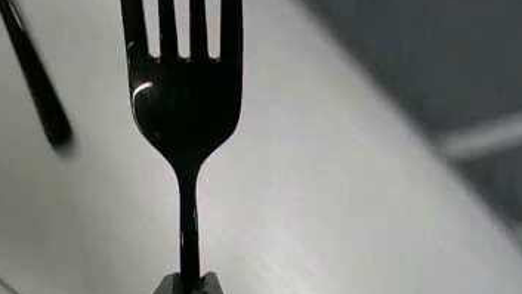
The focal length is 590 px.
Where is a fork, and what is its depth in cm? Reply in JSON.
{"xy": [185, 98], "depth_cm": 13.1}
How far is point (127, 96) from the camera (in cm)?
24.1
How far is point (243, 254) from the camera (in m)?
0.259
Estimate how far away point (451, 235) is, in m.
0.243
